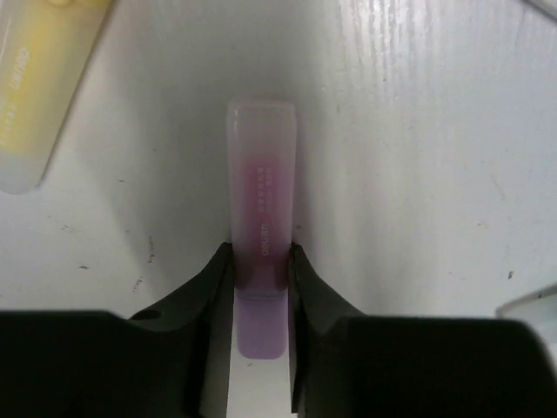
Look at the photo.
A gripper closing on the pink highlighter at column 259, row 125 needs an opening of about 2.2 centimetres.
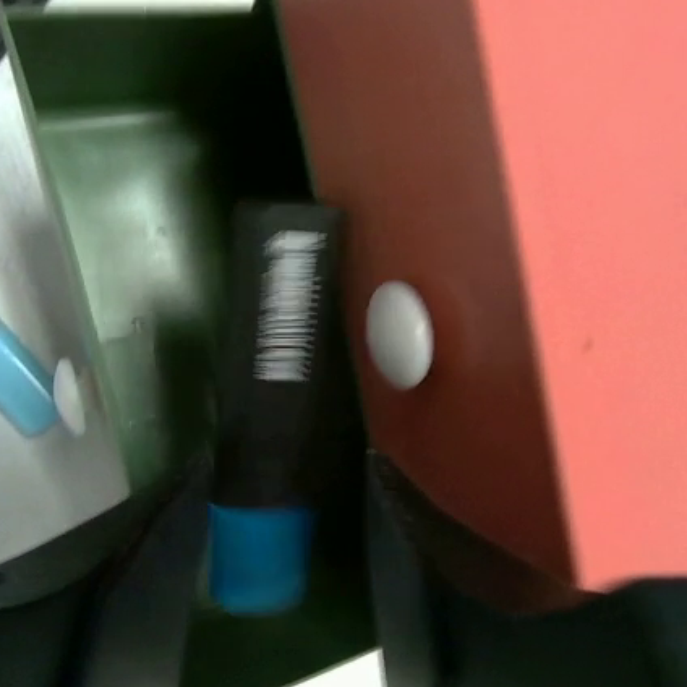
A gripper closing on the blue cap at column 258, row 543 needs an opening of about 2.3 centimetres.
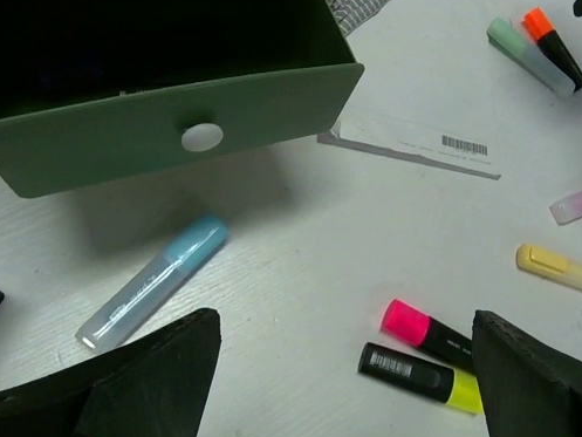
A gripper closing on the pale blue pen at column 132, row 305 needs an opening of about 2.4 centimetres.
